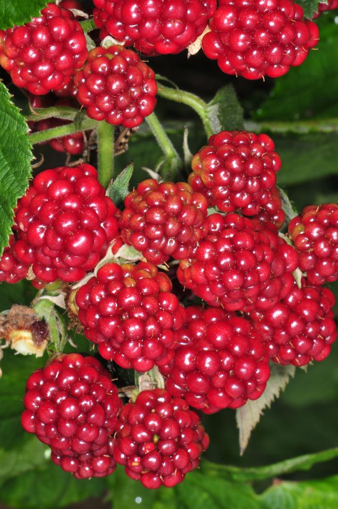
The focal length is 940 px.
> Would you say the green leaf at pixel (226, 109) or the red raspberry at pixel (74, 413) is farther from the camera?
I'd go with the green leaf.
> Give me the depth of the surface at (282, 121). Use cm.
I'd estimate 24.7 centimetres.
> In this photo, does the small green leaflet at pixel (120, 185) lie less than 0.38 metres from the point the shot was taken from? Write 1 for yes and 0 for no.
1
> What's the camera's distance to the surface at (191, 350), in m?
Around 0.168 metres.
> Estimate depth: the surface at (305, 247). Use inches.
Approximately 6.9 inches.
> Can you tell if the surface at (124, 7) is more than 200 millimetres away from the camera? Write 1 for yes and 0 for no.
0
